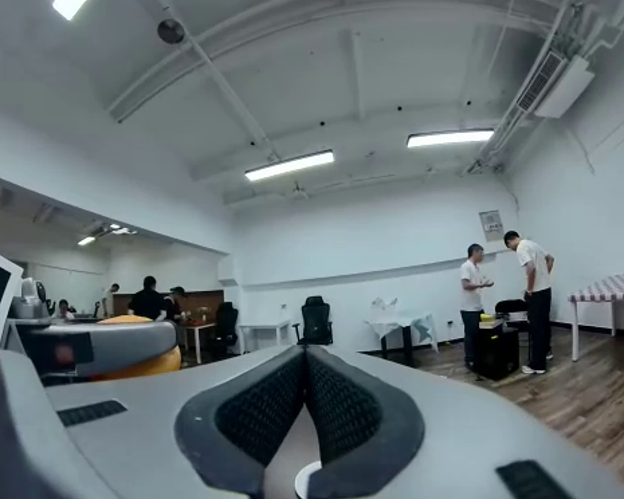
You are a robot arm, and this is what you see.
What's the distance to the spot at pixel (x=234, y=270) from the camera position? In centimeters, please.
approximately 429.5 centimeters
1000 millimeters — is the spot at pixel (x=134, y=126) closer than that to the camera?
no
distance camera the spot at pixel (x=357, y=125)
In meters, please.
approximately 2.868 meters
